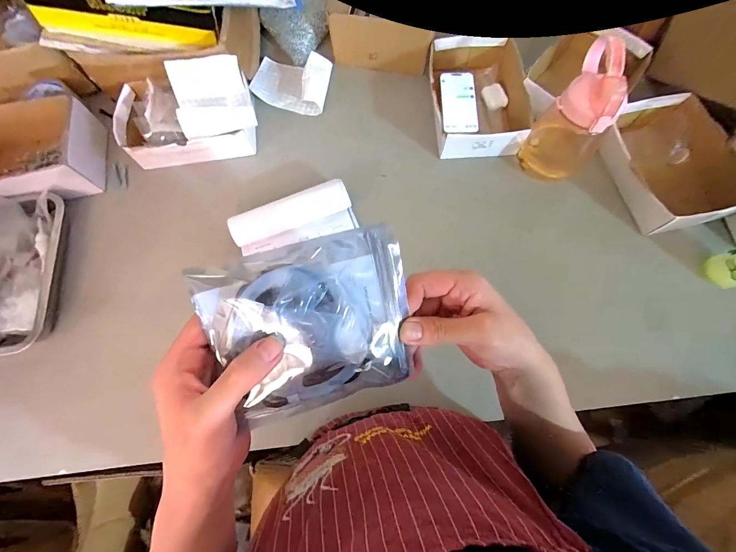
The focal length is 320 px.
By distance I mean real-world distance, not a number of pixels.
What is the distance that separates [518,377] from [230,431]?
23.6cm

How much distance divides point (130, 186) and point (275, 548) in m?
0.695

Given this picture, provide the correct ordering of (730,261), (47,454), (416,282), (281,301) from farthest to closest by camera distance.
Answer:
(47,454) → (730,261) → (416,282) → (281,301)

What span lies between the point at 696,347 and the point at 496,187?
46.3 cm

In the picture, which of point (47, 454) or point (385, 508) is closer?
point (385, 508)

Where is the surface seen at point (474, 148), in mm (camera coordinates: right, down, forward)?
(206, -247, 624)

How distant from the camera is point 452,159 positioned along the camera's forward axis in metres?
0.650

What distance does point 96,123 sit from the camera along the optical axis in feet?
2.147

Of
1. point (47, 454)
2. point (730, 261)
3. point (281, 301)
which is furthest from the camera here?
point (47, 454)

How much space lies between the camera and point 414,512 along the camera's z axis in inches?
8.54

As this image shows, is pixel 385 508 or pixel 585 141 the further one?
pixel 585 141

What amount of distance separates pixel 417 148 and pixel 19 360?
84.6 cm

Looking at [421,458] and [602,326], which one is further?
[602,326]

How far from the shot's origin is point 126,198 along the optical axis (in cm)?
65.0

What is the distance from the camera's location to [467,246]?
0.679 m

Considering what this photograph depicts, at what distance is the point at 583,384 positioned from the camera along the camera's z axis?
21.77 inches

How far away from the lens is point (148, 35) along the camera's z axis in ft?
2.019

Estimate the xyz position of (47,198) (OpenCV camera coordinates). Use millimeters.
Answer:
(-581, -140, 583)

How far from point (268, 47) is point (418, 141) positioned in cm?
44.2

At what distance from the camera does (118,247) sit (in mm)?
646

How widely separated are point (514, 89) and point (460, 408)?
0.640 meters

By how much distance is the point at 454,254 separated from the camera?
68.7cm

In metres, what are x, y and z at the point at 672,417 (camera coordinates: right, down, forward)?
(0.739, 0.342, 0.781)
